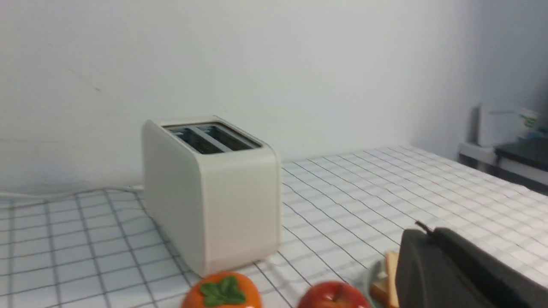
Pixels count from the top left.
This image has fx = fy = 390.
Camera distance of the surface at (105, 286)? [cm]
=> approximately 48.8 cm
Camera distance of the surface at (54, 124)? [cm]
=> approximately 66.2 cm
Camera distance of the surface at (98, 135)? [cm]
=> approximately 70.6 cm
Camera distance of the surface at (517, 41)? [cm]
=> approximately 122.2 cm
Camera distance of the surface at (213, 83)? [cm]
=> approximately 77.7 cm
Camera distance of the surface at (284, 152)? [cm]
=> approximately 92.8 cm
